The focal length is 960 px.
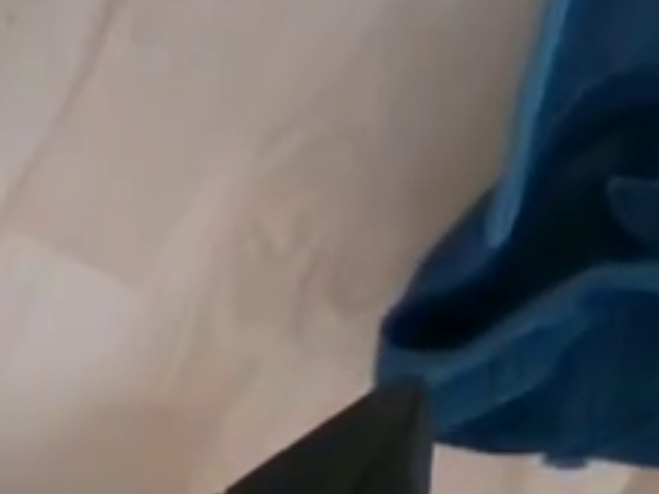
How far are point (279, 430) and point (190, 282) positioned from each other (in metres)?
0.06

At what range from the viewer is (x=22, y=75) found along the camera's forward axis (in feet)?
1.12

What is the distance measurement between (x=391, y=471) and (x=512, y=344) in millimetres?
176

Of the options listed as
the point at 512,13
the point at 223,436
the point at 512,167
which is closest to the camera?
the point at 512,167

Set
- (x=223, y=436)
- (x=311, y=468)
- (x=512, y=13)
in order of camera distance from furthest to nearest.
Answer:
1. (x=223, y=436)
2. (x=512, y=13)
3. (x=311, y=468)

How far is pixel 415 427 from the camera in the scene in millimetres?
95

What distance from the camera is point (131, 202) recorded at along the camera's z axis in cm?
34.8

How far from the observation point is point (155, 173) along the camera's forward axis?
344 mm

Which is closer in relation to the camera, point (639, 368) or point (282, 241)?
point (639, 368)

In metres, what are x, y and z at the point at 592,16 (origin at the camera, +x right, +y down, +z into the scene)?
(0.076, -0.067, 0.269)

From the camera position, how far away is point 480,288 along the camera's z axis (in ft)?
0.83

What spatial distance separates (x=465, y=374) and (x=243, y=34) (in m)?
0.14

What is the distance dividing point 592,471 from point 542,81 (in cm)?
17.1

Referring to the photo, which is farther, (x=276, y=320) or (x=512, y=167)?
(x=276, y=320)

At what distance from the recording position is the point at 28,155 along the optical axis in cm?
34.7

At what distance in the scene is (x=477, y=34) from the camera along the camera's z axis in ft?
1.05

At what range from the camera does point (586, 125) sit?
0.944 ft

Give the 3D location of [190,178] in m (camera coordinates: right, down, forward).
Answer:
(-0.045, -0.023, 0.343)

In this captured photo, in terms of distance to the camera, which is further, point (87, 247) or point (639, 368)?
point (87, 247)

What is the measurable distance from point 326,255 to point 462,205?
5.1 cm

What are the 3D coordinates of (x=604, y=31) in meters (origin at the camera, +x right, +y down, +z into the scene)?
(0.083, -0.065, 0.279)

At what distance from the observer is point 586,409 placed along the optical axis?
12.01 inches

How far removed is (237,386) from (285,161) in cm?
8.4
